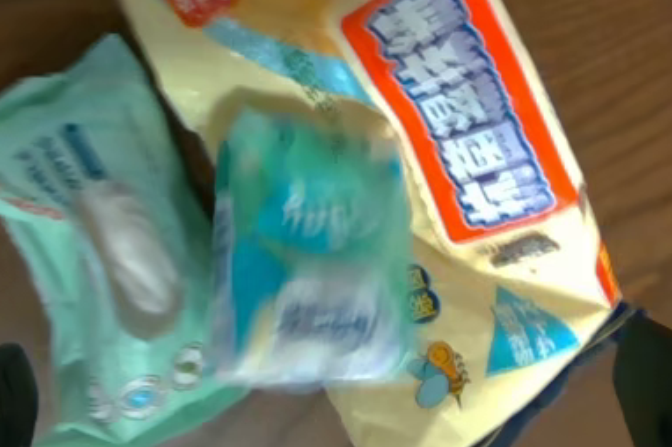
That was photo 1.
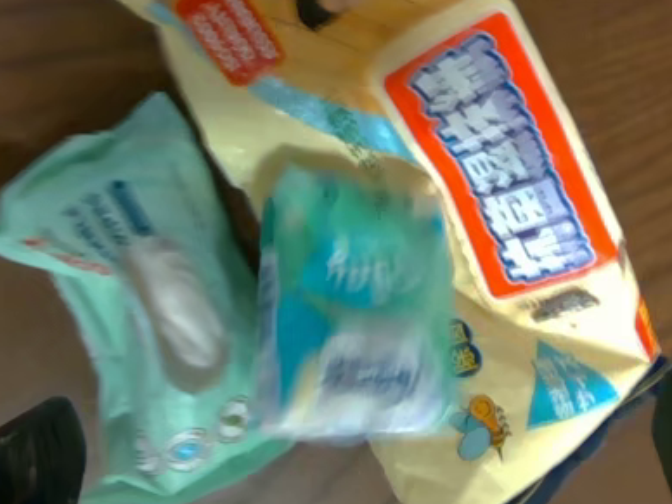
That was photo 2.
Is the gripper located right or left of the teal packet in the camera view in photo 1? Right.
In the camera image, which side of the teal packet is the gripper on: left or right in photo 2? Right.
